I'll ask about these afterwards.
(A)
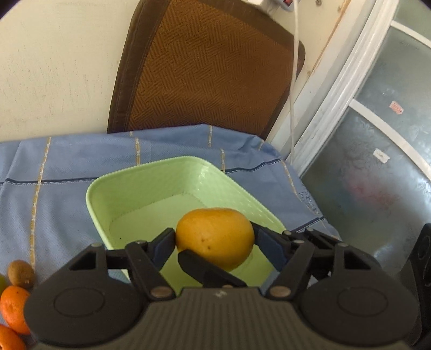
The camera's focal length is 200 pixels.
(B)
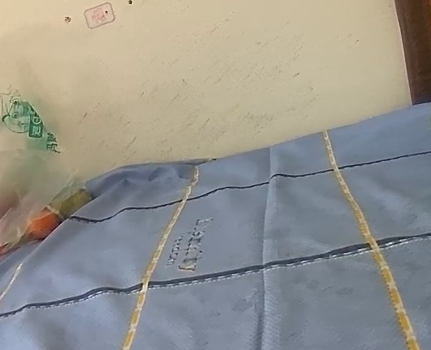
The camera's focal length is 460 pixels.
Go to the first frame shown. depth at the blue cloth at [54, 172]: 208 mm
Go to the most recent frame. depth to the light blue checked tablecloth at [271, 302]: 254 mm
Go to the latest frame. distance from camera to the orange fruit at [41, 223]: 489 mm
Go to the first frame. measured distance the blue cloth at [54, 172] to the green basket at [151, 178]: 151 mm
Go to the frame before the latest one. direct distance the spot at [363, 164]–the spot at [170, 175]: 413 mm
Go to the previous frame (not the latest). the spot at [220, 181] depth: 265 mm
